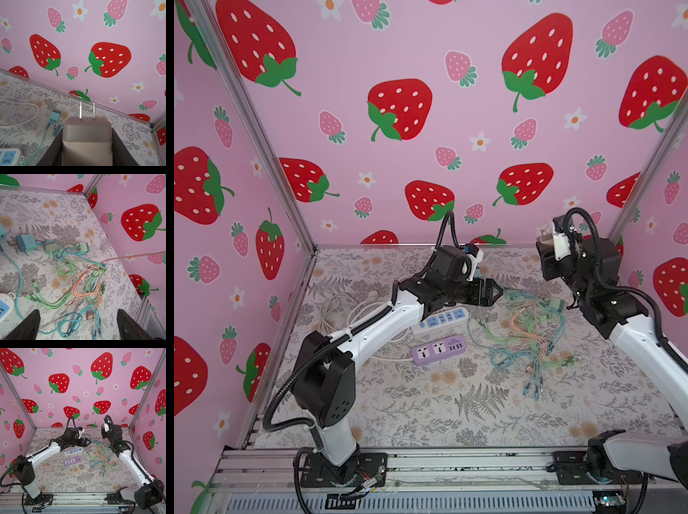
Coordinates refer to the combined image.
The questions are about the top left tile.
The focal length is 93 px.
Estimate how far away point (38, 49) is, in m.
0.50
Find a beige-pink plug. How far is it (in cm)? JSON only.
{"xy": [87, 138], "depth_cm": 7.5}
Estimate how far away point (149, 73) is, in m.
0.42
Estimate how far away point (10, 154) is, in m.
0.31
